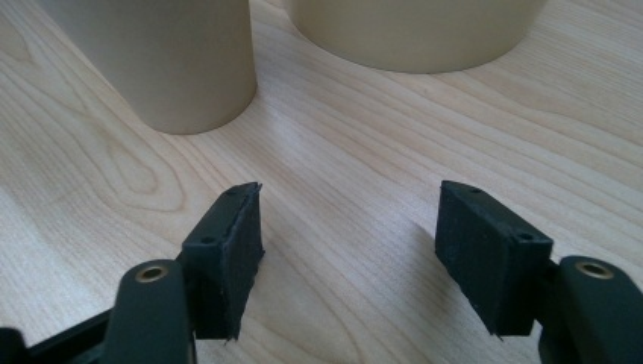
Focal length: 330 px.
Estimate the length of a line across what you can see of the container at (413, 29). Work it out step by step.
Physical span ≈ 10.3 cm
Edge pixels: (305, 37), (523, 37)
Span in pixels = 523 - 305 = 218 px
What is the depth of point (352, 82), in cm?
14.6
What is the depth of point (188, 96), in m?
0.115
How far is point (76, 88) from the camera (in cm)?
14.4
